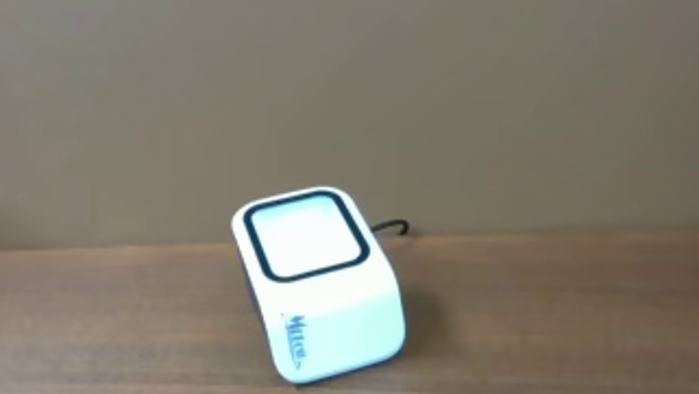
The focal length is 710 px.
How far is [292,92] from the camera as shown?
24.43 inches

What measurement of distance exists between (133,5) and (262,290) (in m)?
0.316

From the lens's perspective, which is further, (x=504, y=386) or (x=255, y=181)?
(x=255, y=181)

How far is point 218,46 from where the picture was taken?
2.030ft

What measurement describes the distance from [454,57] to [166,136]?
27.2 centimetres

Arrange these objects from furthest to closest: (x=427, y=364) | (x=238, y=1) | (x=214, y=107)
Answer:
(x=214, y=107)
(x=238, y=1)
(x=427, y=364)

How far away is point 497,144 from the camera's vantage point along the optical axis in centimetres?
60.1

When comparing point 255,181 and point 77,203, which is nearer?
point 255,181

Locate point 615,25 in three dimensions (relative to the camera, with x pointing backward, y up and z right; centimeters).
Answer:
(-54.9, 12.9, 20.1)

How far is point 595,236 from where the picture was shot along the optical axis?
0.594 m

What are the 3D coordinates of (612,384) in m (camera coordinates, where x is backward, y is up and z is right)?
(-0.406, -0.110, 0.154)

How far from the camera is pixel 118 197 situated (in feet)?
2.288

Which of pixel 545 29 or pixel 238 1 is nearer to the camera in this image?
pixel 545 29

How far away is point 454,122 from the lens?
1.973 ft

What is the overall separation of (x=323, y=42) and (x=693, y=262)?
0.339 m

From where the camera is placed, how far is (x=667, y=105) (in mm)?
562

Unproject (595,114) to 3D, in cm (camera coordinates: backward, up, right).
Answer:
(-57.6, 6.5, 19.8)

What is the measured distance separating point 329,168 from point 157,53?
0.597 ft

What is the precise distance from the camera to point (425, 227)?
2.110 ft

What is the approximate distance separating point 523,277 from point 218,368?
239 millimetres

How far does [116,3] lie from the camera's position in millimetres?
623

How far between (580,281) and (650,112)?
0.151 m

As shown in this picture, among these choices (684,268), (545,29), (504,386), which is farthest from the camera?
(545,29)
